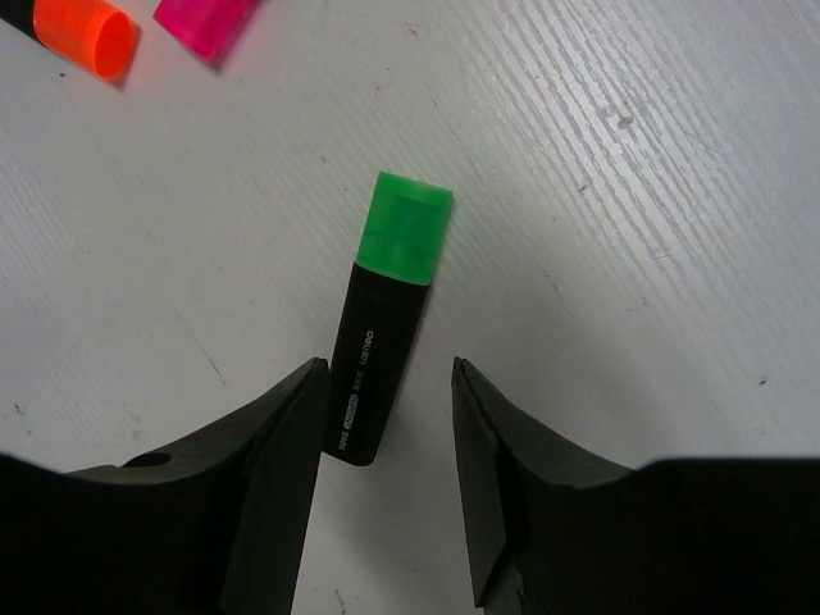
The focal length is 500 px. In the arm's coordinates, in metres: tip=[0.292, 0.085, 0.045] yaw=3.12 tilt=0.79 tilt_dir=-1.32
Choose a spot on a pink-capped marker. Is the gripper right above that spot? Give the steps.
Pink-capped marker: pixel (206, 26)
Spot straight below the gripper: (414, 351)
Error right in the picture ≈ -0.074 m
Error up in the picture ≈ 0.113 m
Picture right, in the arm's axes = (cos(yaw), sin(yaw)) = (cos(3.12), sin(3.12)) = (-1.000, 0.022)
Picture up, in the arm's axes = (-sin(yaw), cos(yaw)) = (-0.022, -1.000)
Move = error right × picture right + error up × picture up = -0.074 × (-1.000, 0.022) + 0.113 × (-0.022, -1.000) = (0.072, -0.115) m
Target = tip + move = (0.292, 0.085) + (0.072, -0.115) = (0.364, -0.030) m
Length of the move = √(0.072² + (-0.115)²) = 0.136 m
Lined up (within 0.02 m)? 0.136 ≥ 0.02, so no
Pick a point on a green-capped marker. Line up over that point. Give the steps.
Green-capped marker: pixel (405, 227)
Spot straight below the gripper: (414, 351)
Error right in the picture ≈ -0.002 m
Error up in the picture ≈ 0.043 m
Picture right, in the arm's axes = (cos(yaw), sin(yaw)) = (cos(3.12), sin(3.12)) = (-1.000, 0.022)
Picture up, in the arm's axes = (-sin(yaw), cos(yaw)) = (-0.022, -1.000)
Move = error right × picture right + error up × picture up = -0.002 × (-1.000, 0.022) + 0.043 × (-0.022, -1.000) = (0.001, -0.043) m
Target = tip + move = (0.292, 0.085) + (0.001, -0.043) = (0.293, 0.042) m
Length of the move = √(0.001² + (-0.043)²) = 0.043 m
Already lined up (within 0.02 m)? 0.043 ≥ 0.02, so no
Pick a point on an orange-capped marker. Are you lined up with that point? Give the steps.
Orange-capped marker: pixel (90, 32)
Spot straight below the gripper: (414, 351)
Error right in the picture ≈ -0.120 m
Error up in the picture ≈ 0.114 m
Picture right, in the arm's axes = (cos(yaw), sin(yaw)) = (cos(3.12), sin(3.12)) = (-1.000, 0.022)
Picture up, in the arm's axes = (-sin(yaw), cos(yaw)) = (-0.022, -1.000)
Move = error right × picture right + error up × picture up = -0.120 × (-1.000, 0.022) + 0.114 × (-0.022, -1.000) = (0.117, -0.117) m
Target = tip + move = (0.292, 0.085) + (0.117, -0.117) = (0.409, -0.032) m
Length of the move = √(0.117² + (-0.117)²) = 0.165 m
Lined up (within 0.02 m)? 0.165 ≥ 0.02, so no
